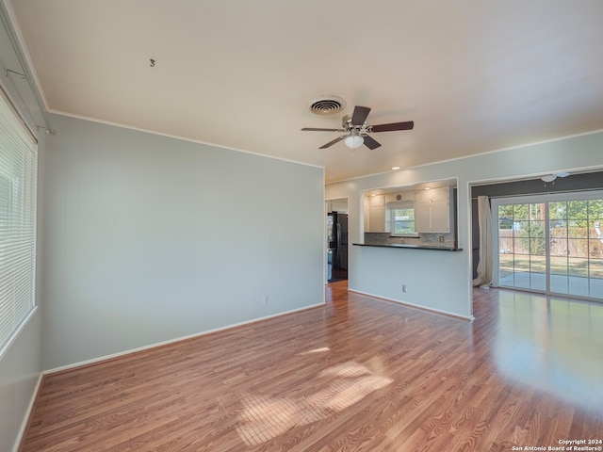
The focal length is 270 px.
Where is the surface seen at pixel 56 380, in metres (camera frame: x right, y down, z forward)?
(-2.19, 1.38, 2.45)

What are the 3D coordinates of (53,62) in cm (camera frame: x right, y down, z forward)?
(-167, -110, 185)

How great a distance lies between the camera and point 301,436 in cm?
181

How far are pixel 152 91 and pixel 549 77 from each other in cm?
300

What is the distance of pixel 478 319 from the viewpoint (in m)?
4.13

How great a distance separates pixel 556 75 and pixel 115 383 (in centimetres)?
426

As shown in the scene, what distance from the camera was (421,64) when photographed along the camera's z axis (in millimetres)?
1831

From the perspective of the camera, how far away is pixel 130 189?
9.77 ft

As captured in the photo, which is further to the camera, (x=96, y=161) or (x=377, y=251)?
(x=377, y=251)

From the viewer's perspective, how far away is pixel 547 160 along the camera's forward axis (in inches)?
132

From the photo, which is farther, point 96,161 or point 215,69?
point 96,161

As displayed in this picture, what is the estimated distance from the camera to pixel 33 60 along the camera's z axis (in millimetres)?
1817

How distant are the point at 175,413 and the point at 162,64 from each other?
2.50 m

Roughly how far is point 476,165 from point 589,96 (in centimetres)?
179

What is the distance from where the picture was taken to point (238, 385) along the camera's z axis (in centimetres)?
241

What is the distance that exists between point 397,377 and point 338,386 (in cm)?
58

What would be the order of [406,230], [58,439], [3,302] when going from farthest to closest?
[406,230], [58,439], [3,302]

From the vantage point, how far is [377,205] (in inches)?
268

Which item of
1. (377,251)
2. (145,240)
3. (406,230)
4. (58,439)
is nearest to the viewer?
(58,439)

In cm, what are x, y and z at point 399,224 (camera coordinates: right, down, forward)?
(234, -3, 656)

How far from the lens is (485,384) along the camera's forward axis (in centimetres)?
240

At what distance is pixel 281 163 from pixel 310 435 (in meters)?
3.47

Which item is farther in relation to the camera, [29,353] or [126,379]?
[126,379]
